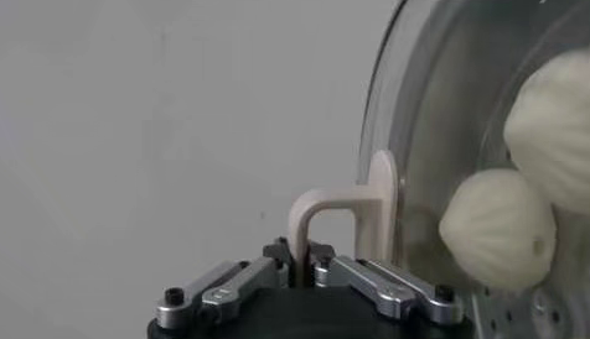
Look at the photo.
camera range to point (x=242, y=37) (m)	0.51
point (x=101, y=228) depth (m)	0.54
point (x=526, y=108) depth value (m)	0.19
point (x=155, y=45) depth (m)	0.50
